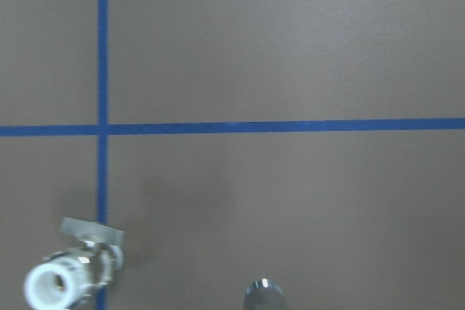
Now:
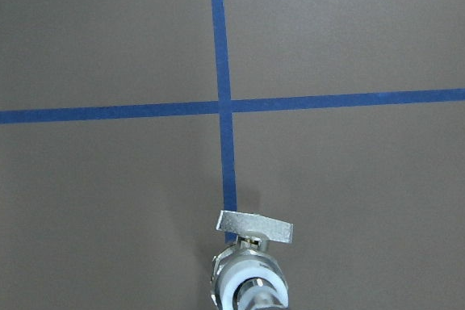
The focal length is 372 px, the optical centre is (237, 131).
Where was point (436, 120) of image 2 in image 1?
[279, 148]
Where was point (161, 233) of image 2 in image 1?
[45, 230]
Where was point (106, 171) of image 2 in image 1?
[7, 177]
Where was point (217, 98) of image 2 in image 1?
[96, 123]
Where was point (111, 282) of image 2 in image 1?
[5, 265]
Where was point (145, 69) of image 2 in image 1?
[43, 96]
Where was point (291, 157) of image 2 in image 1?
[153, 174]
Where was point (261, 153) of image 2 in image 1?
[128, 169]
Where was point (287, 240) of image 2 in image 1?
[116, 242]
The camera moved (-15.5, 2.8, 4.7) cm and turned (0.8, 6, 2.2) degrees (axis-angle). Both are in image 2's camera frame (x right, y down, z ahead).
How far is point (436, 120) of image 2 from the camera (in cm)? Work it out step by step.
In image 1: (279, 148)
Lens distortion: small
Without the rotation = (279, 148) rotated by (-0.8, -6, -2.2) degrees = (241, 152)
Disparity in x = 241 - 436 = -195 px
Pixels from centre = 241 - 237 = 4 px
Depth = (focal length · move right - pixels from centre · move ahead) / disparity = (372 · (-15.5) - 4 · 4.7) / (-195) = (-5766 - 18.8) / (-195) = -5784.8 / (-195) = 29.7 cm
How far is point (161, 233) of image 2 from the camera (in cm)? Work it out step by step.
In image 1: (45, 230)
Lens distortion: small
Without the rotation = (45, 230) rotated by (-0.8, -6, -2.2) degrees = (-4, 251)
Disparity in x = -4 - 161 = -165 px
Pixels from centre = -4 - 237 = -241 px
Depth = (focal length · move right - pixels from centre · move ahead) / disparity = (372 · (-15.5) - (-241) · 4.7) / (-165) = (-5766 - (-1132.7)) / (-165) = -4633.3 / (-165) = 28.1 cm
